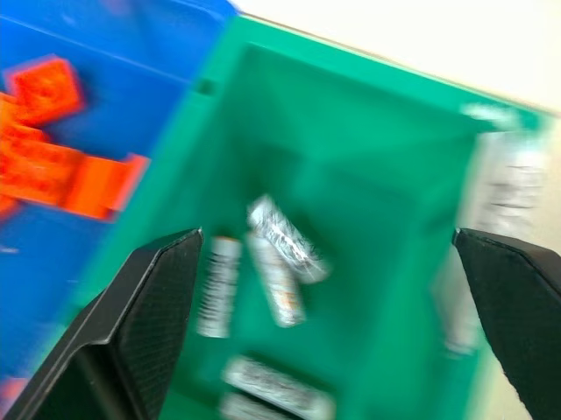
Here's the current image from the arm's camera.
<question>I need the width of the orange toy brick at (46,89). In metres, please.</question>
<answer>0.033 metres</answer>
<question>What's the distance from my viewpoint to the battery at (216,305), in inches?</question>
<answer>6.3 inches</answer>
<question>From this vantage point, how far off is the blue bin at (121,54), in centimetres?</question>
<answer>20.1 centimetres</answer>
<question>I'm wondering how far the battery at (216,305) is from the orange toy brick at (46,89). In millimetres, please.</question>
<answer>157 millimetres</answer>
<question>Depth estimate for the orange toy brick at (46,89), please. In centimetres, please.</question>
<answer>19.3 centimetres</answer>
